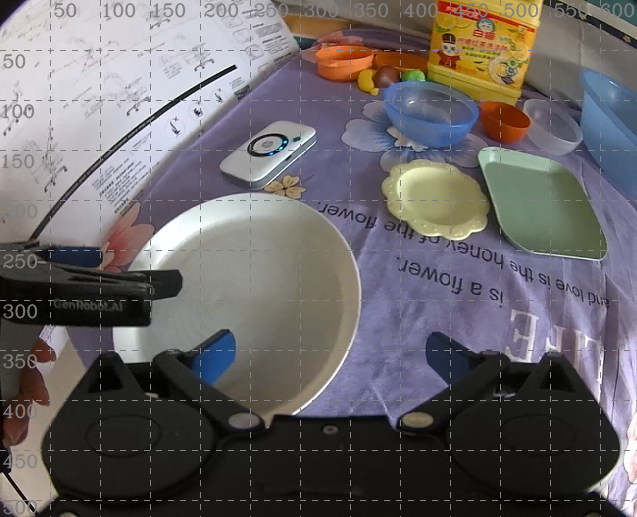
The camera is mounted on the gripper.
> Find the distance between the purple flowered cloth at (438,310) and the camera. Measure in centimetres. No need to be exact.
The purple flowered cloth at (438,310) has a depth from the camera of 20 cm.
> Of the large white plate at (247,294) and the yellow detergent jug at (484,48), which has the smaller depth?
Between the large white plate at (247,294) and the yellow detergent jug at (484,48), the one more in the foreground is the large white plate.
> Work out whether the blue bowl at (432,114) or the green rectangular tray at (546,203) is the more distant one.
Checking the blue bowl at (432,114) against the green rectangular tray at (546,203), the farther from the camera turns out to be the blue bowl.
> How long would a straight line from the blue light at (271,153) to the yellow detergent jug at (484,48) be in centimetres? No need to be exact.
Taking depth into account, the blue light at (271,153) and the yellow detergent jug at (484,48) are 32 cm apart.
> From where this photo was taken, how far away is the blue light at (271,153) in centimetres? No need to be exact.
The blue light at (271,153) lies at roughly 28 cm from the camera.
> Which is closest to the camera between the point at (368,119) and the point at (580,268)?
Of the point at (368,119) and the point at (580,268), the camera is closer to the point at (580,268).
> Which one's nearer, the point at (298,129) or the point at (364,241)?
Of the point at (298,129) and the point at (364,241), nearest the camera position is the point at (364,241).
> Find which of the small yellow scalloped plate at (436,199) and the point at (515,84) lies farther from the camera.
Comparing how far the small yellow scalloped plate at (436,199) and the point at (515,84) are from the camera, the farther is the point at (515,84).
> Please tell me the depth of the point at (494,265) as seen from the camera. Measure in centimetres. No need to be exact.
From the look of it, the point at (494,265) is 21 cm from the camera.
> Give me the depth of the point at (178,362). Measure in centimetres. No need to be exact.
In camera coordinates, the point at (178,362) has a depth of 8 cm.
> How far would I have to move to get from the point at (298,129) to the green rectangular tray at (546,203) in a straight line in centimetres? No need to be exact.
A string stretched from the point at (298,129) to the green rectangular tray at (546,203) would measure 28 cm.
